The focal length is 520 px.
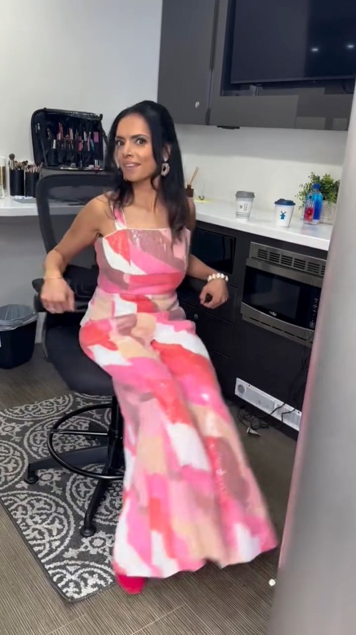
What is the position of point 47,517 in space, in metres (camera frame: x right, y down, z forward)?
(-0.39, 0.59, 1.54)

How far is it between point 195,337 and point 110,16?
1.93m

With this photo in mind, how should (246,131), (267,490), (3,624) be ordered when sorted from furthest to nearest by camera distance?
(246,131) > (267,490) > (3,624)

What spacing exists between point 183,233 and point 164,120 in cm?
32

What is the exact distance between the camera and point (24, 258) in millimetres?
2680

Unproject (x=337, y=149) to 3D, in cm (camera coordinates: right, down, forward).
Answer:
(65, -68, 211)

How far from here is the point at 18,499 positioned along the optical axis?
5.29ft

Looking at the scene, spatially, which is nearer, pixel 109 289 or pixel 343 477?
pixel 343 477

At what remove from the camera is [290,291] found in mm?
1938

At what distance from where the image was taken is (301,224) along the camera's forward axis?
2078 millimetres

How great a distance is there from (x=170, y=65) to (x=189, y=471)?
2.09 metres

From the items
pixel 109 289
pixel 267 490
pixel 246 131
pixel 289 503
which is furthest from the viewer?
pixel 246 131

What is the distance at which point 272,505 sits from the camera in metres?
1.68

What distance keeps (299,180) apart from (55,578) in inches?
71.0

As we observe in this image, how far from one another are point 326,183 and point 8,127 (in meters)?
1.48

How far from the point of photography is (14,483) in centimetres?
169

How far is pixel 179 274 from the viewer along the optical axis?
4.98ft

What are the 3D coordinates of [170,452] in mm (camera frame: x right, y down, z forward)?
(-19, 319, 1225)

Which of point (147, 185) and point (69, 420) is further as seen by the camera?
point (69, 420)

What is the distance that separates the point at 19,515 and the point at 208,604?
612 mm

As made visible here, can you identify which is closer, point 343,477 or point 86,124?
point 343,477

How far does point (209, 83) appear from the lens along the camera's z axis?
234 centimetres

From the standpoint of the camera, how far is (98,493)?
1.54 meters
